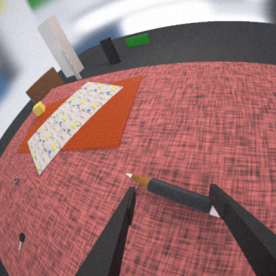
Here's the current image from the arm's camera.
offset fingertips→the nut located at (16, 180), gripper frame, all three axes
0.369m left / 0.073m down / 0.125m forward
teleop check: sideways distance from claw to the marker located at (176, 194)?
0.006m right
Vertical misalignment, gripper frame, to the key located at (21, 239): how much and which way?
0.146m down
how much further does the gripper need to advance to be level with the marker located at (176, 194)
0.016m
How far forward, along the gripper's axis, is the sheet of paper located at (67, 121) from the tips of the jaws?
0.234m
